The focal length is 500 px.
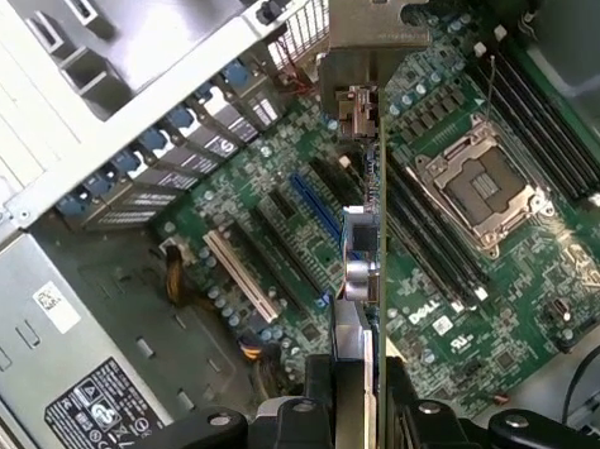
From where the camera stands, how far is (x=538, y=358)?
1.287 feet

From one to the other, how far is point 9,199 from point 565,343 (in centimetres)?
39.0

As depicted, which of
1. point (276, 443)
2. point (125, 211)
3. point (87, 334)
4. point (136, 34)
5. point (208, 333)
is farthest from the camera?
point (136, 34)

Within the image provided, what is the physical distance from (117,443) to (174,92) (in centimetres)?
18.5

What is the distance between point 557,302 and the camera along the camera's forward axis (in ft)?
1.237

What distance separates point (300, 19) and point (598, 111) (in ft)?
0.787

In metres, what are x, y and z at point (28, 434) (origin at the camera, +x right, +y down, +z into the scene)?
(-0.144, 0.111, 0.270)

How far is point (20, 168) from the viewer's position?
43.6cm

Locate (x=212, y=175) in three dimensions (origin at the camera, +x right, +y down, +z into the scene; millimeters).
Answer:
(-71, -40, 407)

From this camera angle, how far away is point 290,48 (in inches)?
12.72

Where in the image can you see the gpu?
(381, 227)

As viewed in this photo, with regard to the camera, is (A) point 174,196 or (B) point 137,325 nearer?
(B) point 137,325

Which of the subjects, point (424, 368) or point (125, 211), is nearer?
point (125, 211)

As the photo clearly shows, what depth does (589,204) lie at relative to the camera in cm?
37.5

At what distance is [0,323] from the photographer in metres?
0.269

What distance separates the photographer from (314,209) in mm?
396

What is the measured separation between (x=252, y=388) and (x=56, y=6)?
1.156 feet

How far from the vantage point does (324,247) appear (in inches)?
15.77
